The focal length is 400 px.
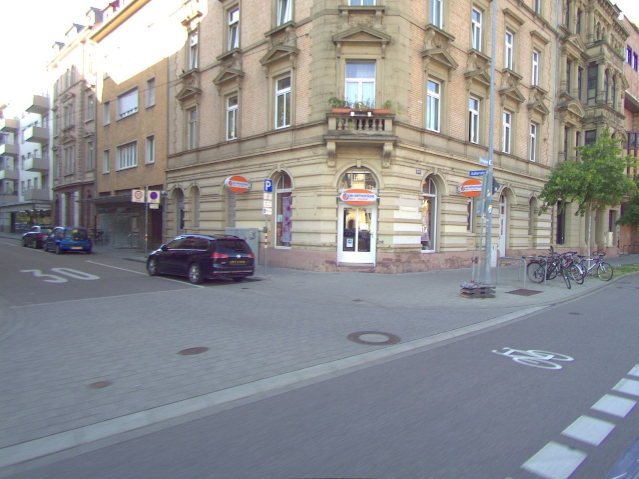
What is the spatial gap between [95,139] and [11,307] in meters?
25.0

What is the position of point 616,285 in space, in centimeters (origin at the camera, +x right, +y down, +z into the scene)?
(990, 148, 1285)

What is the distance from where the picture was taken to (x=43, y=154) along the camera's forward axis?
39.9 meters

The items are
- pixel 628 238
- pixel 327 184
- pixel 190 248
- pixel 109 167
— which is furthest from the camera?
pixel 628 238

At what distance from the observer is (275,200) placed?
1655cm

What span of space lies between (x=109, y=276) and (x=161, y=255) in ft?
5.64

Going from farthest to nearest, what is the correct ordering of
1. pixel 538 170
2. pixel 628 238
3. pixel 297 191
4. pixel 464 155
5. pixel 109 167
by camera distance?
pixel 628 238
pixel 109 167
pixel 538 170
pixel 464 155
pixel 297 191

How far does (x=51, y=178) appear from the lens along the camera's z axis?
122ft

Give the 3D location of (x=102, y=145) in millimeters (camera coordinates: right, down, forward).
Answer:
(-15299, -6443, 28615)

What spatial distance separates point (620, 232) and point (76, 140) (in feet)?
140

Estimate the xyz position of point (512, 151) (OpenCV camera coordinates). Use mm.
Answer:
(9366, -4097, 18853)

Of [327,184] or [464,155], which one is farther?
[464,155]

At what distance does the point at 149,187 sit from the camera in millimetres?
24032

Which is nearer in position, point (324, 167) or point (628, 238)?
point (324, 167)

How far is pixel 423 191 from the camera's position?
15.0 m

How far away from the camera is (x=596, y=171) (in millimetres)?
17084

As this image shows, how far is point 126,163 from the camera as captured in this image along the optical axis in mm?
26482

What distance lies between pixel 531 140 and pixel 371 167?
12185mm

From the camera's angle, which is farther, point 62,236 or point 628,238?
point 628,238

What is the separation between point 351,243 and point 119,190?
63.6ft

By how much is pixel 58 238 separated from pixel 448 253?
19945mm

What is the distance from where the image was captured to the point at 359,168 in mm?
14304

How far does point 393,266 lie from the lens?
46.0 ft
